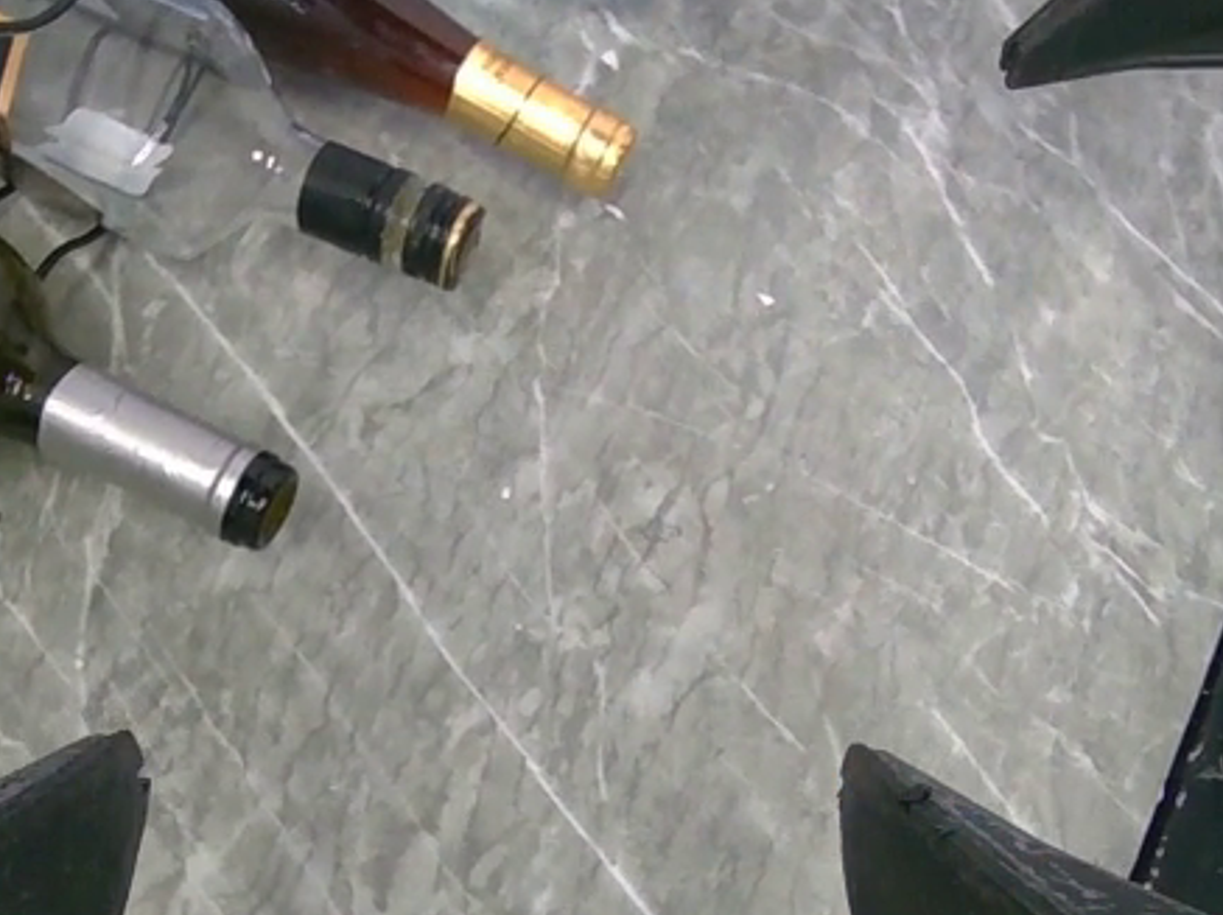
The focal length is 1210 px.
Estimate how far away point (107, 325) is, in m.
0.409
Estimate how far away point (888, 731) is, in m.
0.412
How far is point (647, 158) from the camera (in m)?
0.474
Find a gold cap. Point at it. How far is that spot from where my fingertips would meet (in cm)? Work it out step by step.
Where the fingertips would meet: at (487, 770), depth: about 14.9 cm
Gold cap: at (519, 110), depth: about 41.4 cm
Forward = object depth - fingertip depth = 41.4 - 14.9 = 26.5 cm
Right of the fingertips: about 0.0 cm
Down from the fingertips: about -19.6 cm
Straight-line distance = sqrt(forward^2 + right^2 + down^2) = sqrt(26.5^2 + 0.0^2 + (-19.6)^2) = 33.0 cm
